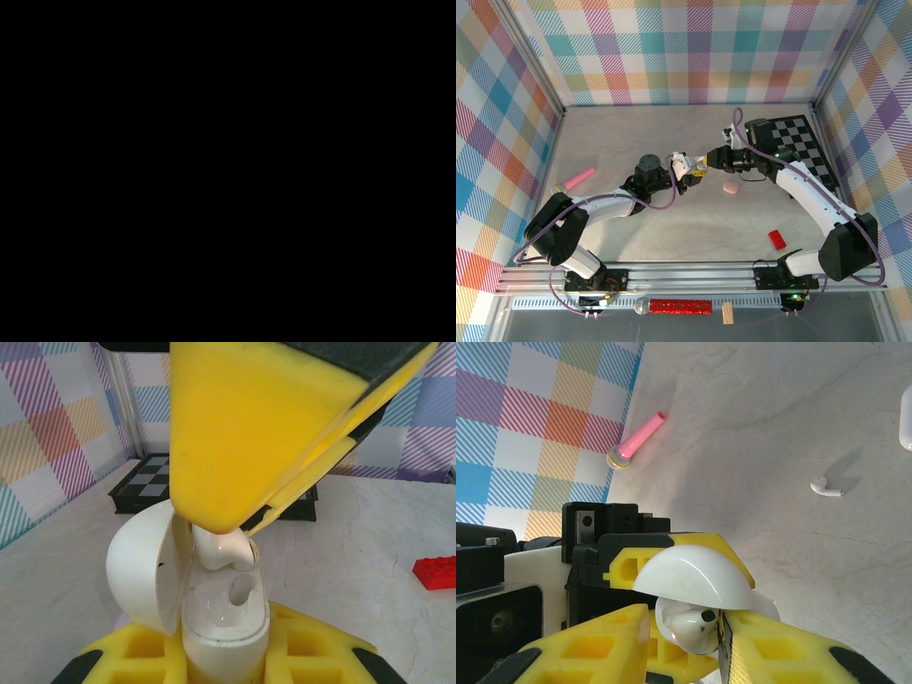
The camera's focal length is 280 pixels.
The z-distance from the camera to the small white glossy earbud located at (820, 485) is 285 mm.
The Euclidean distance from the spot at (736, 431) to the small white glossy earbud located at (820, 485) measures 155 mm.
Measured in 3D, the distance from the spot at (556, 399) to the spot at (518, 506) is 263 mm.
Between the spot at (556, 399) and the spot at (866, 430), the one closer to the camera is the spot at (866, 430).
The distance from the camera to the spot at (686, 493) is 468 mm.
Relative to the spot at (747, 660), the spot at (518, 506) is further back by 597 mm.
distance from the spot at (866, 430) to the spot at (747, 660) is roughly 285 mm
